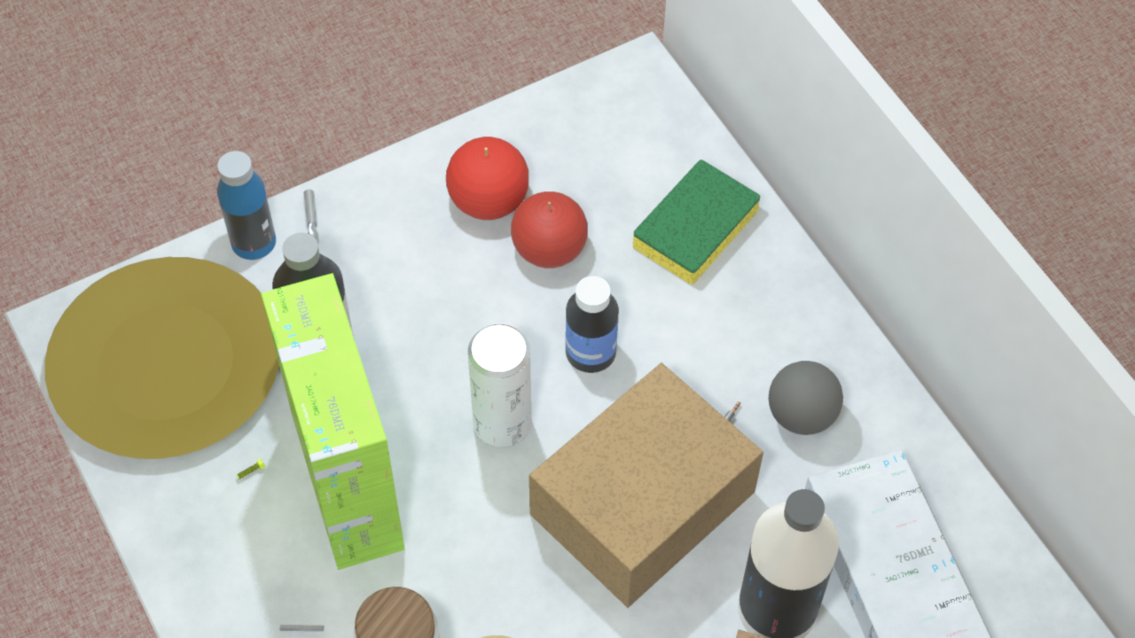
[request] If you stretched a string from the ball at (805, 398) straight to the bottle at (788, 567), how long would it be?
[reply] The distance is about 0.22 m.
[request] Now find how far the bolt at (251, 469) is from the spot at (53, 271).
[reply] About 1.33 m.
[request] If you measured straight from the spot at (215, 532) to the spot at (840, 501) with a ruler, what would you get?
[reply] About 0.54 m.
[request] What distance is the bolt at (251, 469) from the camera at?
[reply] Depth: 1.61 m.
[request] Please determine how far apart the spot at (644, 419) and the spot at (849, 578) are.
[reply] I get 0.22 m.
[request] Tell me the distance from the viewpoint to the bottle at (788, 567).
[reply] Depth: 1.41 m.
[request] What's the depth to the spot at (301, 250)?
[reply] Depth: 1.53 m.
